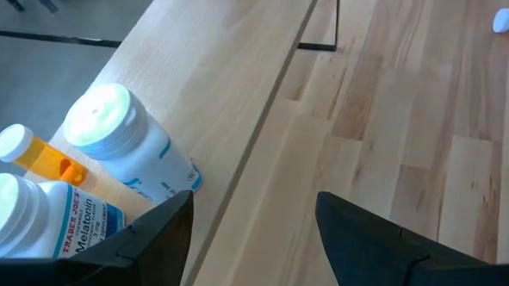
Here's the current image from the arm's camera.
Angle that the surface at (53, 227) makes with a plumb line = 12 deg
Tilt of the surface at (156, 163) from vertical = 6 deg
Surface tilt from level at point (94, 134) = 4 deg
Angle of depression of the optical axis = 56 deg
